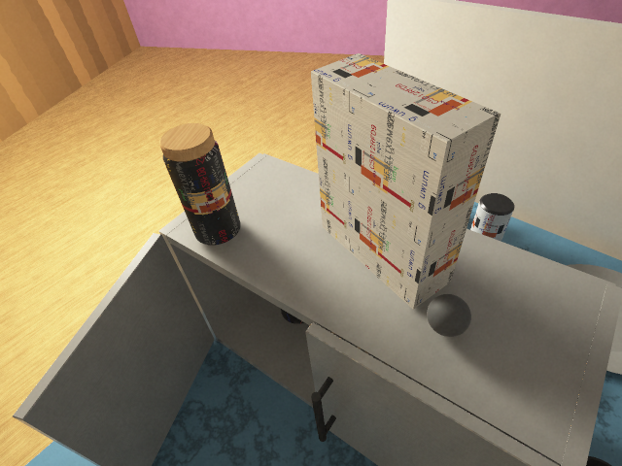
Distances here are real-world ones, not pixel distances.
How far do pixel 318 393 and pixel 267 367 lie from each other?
26.3 centimetres

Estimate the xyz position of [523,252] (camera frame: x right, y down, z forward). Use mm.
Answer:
(257, 24, 473)

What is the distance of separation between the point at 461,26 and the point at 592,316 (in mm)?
620

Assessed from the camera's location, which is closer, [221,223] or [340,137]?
[340,137]

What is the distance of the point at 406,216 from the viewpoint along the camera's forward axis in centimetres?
35.8

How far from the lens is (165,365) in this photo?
0.603m

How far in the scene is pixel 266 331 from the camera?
0.741 m

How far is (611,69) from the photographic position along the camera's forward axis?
66.1 centimetres

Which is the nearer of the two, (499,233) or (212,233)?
(212,233)

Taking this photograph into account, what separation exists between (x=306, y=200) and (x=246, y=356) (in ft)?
1.065

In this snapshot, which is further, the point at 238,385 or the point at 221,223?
the point at 238,385

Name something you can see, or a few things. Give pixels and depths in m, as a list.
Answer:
- box [397,170]: 0.337 m
- jar [201,182]: 0.441 m
- ball [449,315]: 0.377 m
- can [493,216]: 0.774 m

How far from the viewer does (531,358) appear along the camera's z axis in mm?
381

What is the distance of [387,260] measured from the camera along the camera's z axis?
42.5 centimetres

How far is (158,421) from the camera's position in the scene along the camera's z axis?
0.608 m

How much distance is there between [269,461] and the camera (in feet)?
1.973

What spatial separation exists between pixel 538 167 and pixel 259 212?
0.642 metres

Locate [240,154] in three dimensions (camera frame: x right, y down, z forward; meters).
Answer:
(-0.443, -0.492, 2.455)
